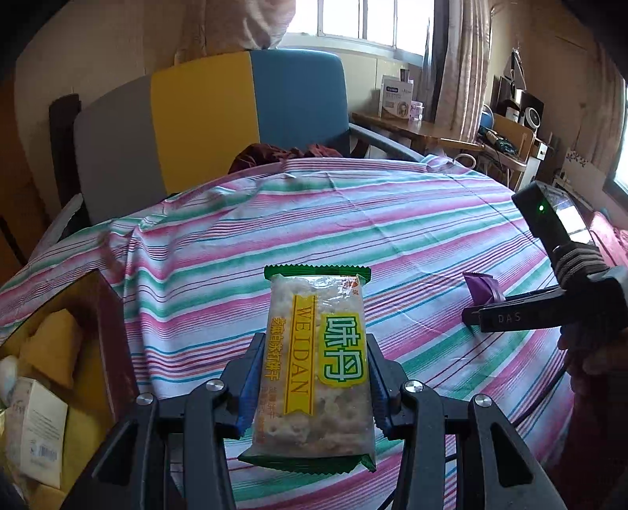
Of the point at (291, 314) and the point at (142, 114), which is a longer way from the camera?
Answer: point at (142, 114)
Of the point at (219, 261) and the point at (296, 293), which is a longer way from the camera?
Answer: point at (219, 261)
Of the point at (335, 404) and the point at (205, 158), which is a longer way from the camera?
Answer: point at (205, 158)
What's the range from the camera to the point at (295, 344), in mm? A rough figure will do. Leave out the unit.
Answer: 98
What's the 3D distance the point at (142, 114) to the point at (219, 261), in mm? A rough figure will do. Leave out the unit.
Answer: 786
